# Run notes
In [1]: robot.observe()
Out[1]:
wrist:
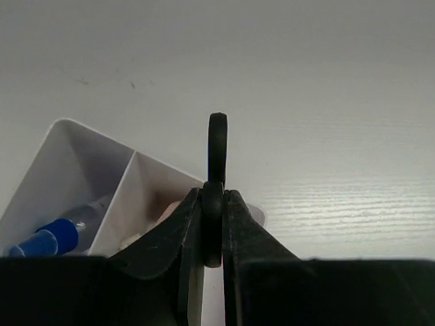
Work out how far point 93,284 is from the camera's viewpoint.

1.4 in

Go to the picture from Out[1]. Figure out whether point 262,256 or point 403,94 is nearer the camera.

point 262,256

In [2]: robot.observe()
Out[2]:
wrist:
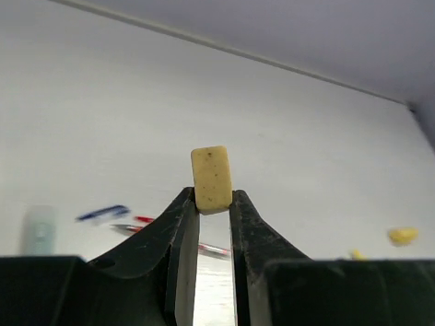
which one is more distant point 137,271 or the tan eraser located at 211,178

the tan eraser located at 211,178

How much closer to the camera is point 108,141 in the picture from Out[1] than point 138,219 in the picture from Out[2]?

6.1 in

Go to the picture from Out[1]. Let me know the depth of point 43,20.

16.2 in

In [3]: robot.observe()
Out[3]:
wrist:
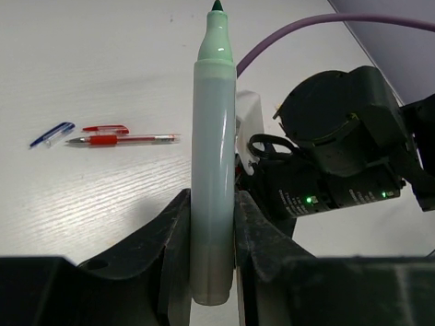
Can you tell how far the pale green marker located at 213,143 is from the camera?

4.6 in

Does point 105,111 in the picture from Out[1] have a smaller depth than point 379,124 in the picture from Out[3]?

no

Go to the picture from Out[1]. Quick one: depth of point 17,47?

15.7 in

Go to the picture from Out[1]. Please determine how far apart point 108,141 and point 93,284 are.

8.3 in

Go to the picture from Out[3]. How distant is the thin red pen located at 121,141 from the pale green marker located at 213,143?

12.9 in

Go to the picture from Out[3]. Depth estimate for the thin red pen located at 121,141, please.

16.7 in

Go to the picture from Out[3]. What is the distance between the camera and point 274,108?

22.4 in

